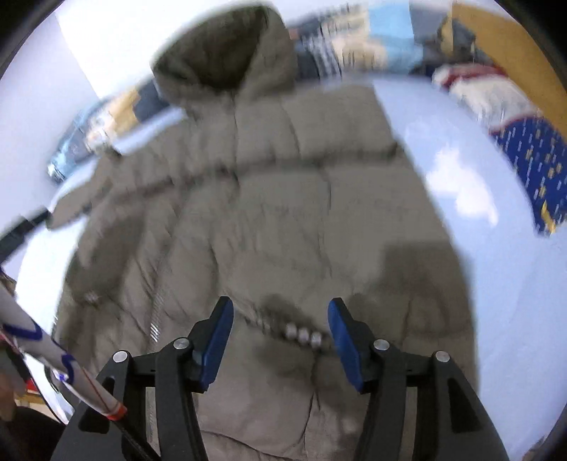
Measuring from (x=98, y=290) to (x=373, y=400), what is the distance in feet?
0.879

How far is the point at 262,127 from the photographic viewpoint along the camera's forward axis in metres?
0.235

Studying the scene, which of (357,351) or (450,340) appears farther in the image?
(450,340)

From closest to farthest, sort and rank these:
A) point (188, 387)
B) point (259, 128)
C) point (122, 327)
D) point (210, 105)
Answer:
point (188, 387), point (122, 327), point (259, 128), point (210, 105)

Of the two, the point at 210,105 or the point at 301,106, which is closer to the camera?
the point at 301,106

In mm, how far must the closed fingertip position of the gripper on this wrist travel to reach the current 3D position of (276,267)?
34

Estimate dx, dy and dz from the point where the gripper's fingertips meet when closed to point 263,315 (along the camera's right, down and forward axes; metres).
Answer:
(-0.012, 0.011, 0.011)

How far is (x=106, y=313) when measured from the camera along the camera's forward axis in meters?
0.165

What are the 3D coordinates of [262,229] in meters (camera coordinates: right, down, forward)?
(-0.014, -0.012, 0.176)

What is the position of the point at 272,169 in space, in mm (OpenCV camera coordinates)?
(-7, -76, 213)

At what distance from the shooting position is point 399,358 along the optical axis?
0.064 metres

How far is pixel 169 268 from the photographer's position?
0.175 metres

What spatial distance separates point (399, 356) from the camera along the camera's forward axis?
6.5cm

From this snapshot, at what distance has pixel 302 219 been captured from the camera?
0.175 metres

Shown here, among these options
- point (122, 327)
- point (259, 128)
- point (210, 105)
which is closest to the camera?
point (122, 327)

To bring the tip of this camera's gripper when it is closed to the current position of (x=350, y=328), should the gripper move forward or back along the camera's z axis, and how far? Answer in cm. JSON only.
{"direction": "back", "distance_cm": 4.2}

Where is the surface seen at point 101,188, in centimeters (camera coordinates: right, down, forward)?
(-32.8, -10.3, 29.1)

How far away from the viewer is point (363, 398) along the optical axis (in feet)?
0.337

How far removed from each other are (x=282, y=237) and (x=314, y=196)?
48 mm

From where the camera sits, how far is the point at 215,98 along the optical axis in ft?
1.172

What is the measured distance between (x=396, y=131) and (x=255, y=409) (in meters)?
0.367

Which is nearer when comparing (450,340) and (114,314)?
(450,340)

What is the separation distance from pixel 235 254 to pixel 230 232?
24 mm

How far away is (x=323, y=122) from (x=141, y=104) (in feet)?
1.973

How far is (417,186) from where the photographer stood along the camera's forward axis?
172 millimetres

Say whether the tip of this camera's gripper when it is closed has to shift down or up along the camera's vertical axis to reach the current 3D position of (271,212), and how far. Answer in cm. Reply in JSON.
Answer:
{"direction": "up", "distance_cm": 6.4}

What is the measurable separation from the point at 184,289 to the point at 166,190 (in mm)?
132
